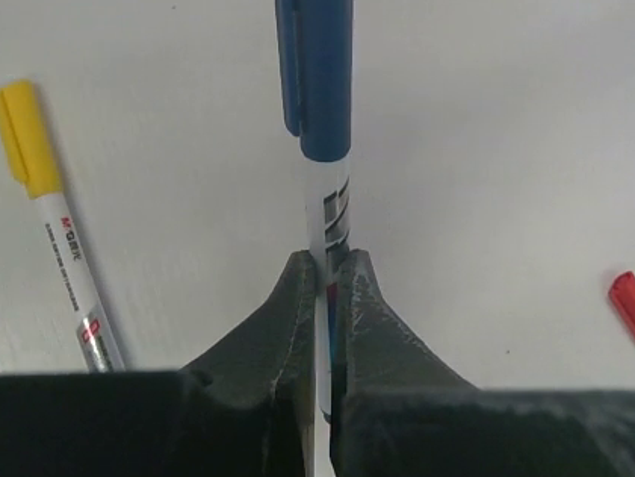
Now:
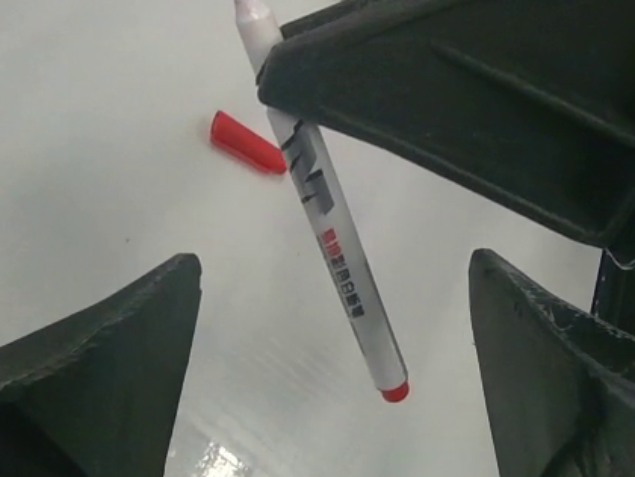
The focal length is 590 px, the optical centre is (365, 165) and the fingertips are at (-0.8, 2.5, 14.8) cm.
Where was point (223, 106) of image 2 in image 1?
[634, 267]
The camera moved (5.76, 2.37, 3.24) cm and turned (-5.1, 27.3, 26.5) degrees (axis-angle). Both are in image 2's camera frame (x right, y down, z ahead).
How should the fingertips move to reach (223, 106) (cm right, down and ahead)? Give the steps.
Same point in image 1: (634, 267)
Lens distortion: small
Corrected for the turn = (634, 267) rotated by (5.1, -27.3, -26.5) degrees = (348, 151)
Shift in x = 348 - 223 = 125 px
Pixels from centre = 348 - 365 = -17 px
Depth = (focal length * move right - pixels from centre * move ahead) / shift = (590 * 5.76 - (-17) * 3.24) / 125 = (3398.4 - (-55.08)) / 125 = 3453.48 / 125 = 27.6 cm
Right of the camera = (x - centre x) * depth / focal length = (223 - 365) * 27.6 / 590 = -6.6 cm
Down from the camera = (y - centre y) * depth / focal length = (106 - 165) * 27.6 / 590 = -2.8 cm
From the fingertips = (right, down, depth) - fingertips = (-6.6, -2.8, 27.6) - (-0.8, 2.5, 14.8) = (-5.8, -5.3, 12.8) cm
Would closing now pinch that exact spot? no
